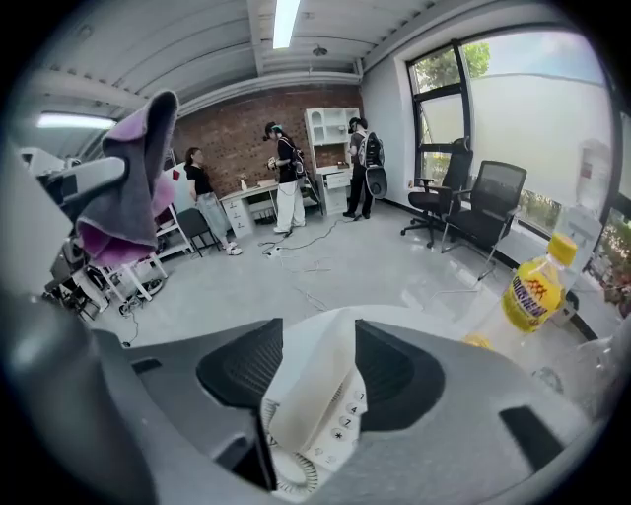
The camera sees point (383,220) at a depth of 223 cm.
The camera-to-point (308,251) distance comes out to 182 cm.
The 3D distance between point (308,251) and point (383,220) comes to 133 cm.
